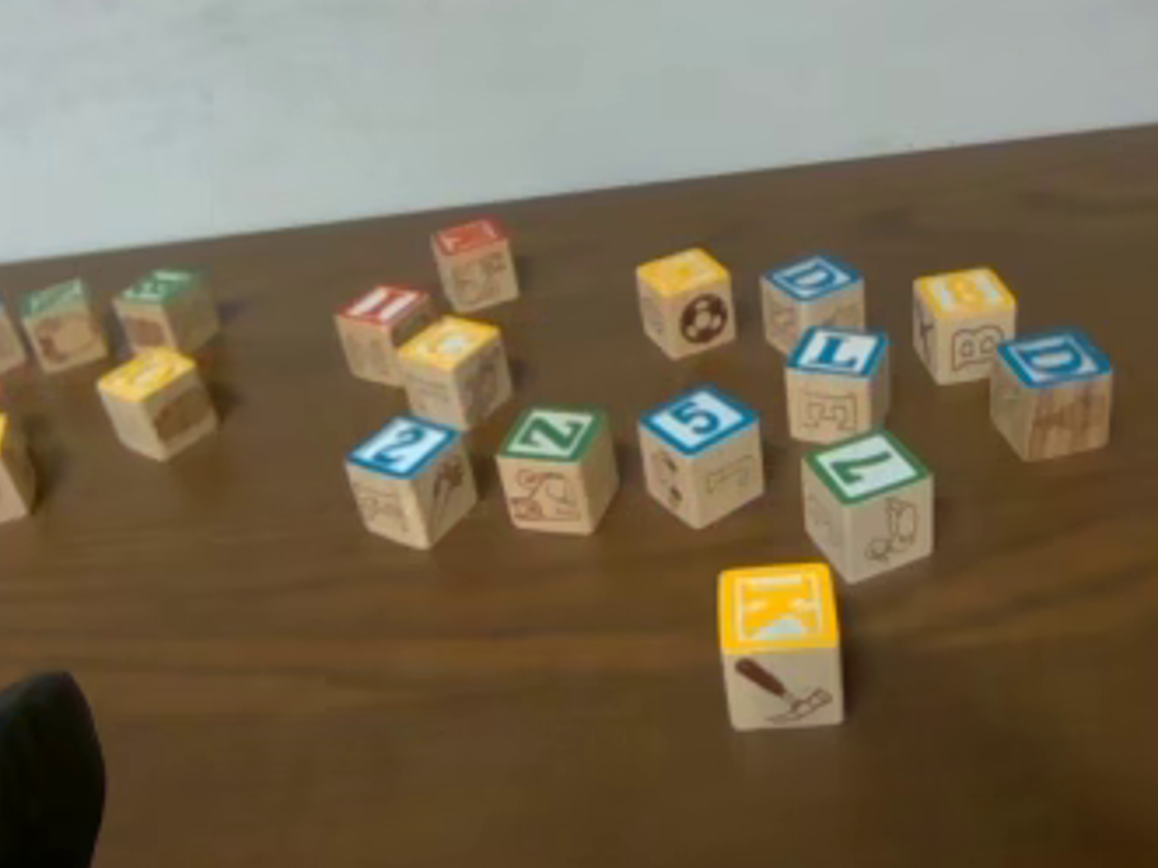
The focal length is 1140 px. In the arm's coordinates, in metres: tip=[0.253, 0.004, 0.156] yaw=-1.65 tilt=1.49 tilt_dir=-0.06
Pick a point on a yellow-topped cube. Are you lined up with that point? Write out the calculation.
Yellow-topped cube: pixel (774, 600)
Going straight down, the gripper lands: below the image
Offset right in the image ≈ 0.012 m
Offset up in the image ≈ 0.162 m
Image right, in the arm's axes = (cos(yaw), sin(yaw)) = (cos(-1.65), sin(-1.65)) = (-0.079, -0.997)
Image up, in the arm's axes = (-sin(yaw), cos(yaw)) = (0.997, -0.079)
Move = offset right · image right + offset up · image up = 0.012 · (-0.079, -0.997) + 0.162 · (0.997, -0.079) = (0.161, -0.025) m
Goal = tip + move = (0.253, 0.004) + (0.161, -0.025) = (0.414, -0.021) m
Length of the move = √(0.161² + (-0.025)²) = 0.163 m
Lined up (within 0.02 m)? 0.163 ≥ 0.02, so no
